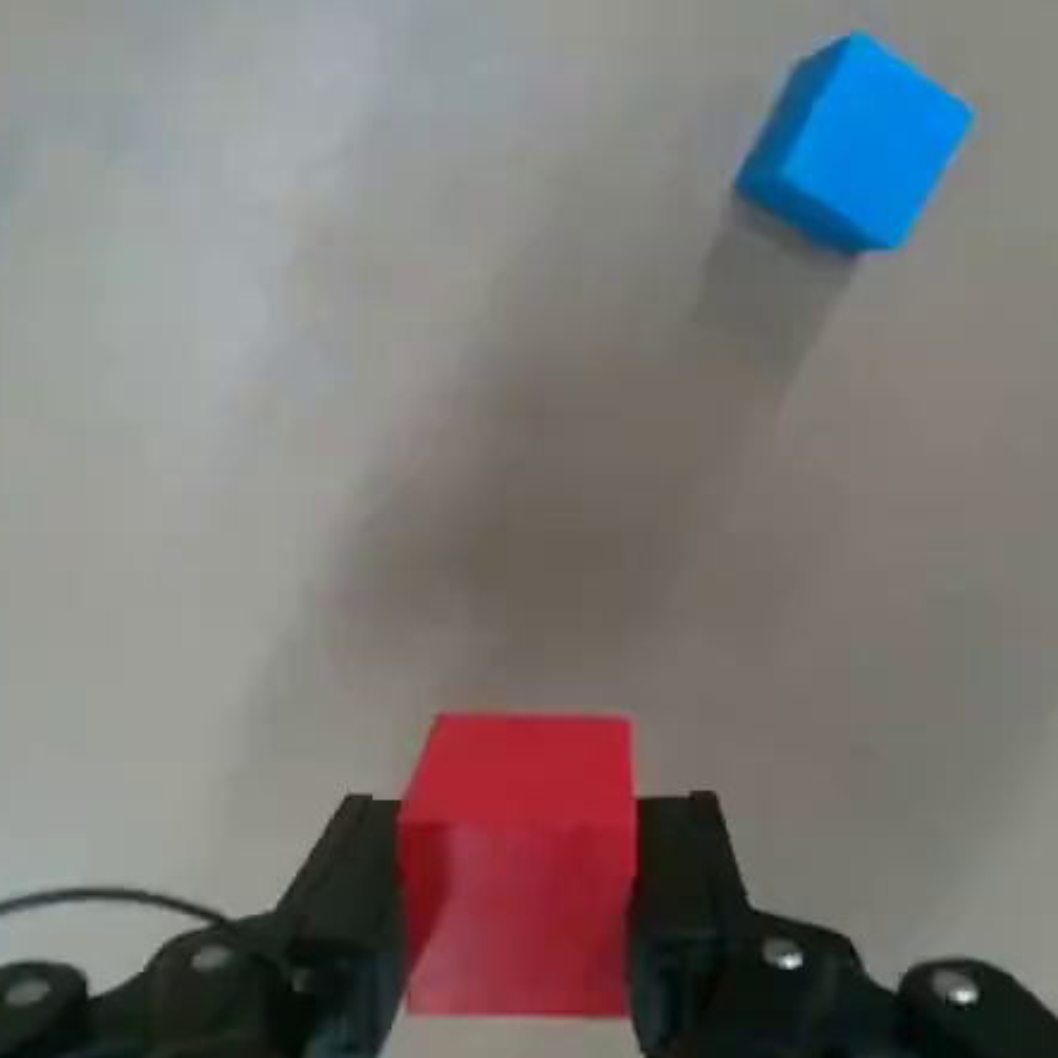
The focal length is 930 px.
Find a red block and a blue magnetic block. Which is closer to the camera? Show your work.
Red block: at (517, 825), depth ≈ 12.1 cm
Blue magnetic block: at (860, 137), depth ≈ 20.8 cm
Compare the depths: 12.1 < 20.8
Answer: red block
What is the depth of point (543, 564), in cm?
25.9
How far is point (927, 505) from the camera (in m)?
0.273
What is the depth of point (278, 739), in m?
0.262
